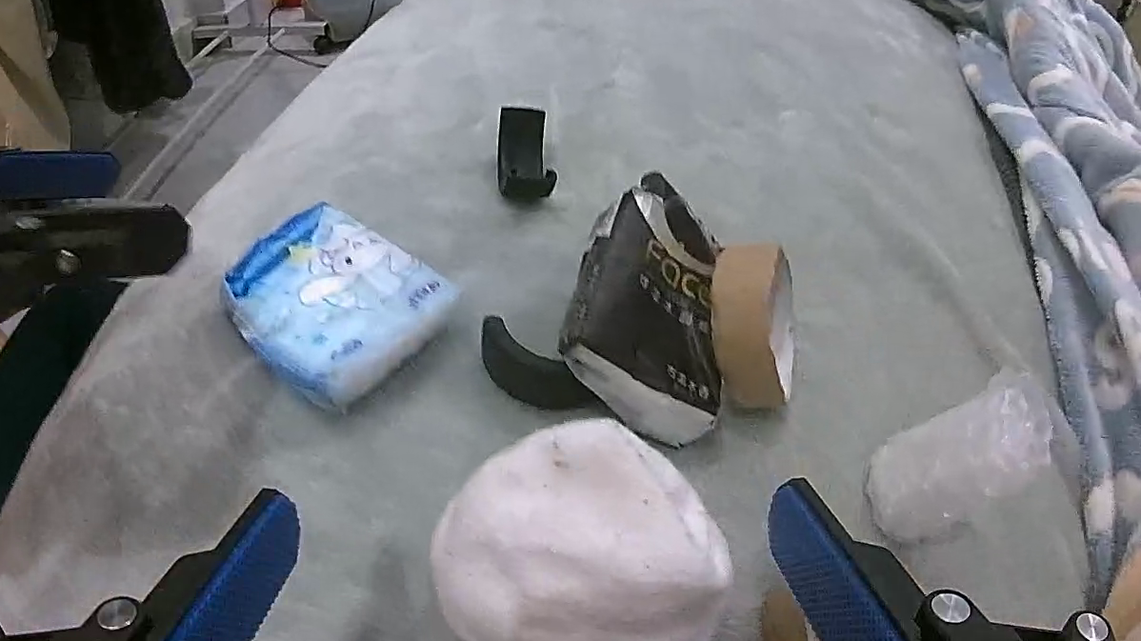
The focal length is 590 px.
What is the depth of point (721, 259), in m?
0.179
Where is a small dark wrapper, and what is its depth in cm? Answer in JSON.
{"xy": [636, 336], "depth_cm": 16.4}
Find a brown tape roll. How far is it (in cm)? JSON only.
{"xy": [752, 281], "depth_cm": 16.8}
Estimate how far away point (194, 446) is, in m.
0.160
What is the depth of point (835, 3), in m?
0.522
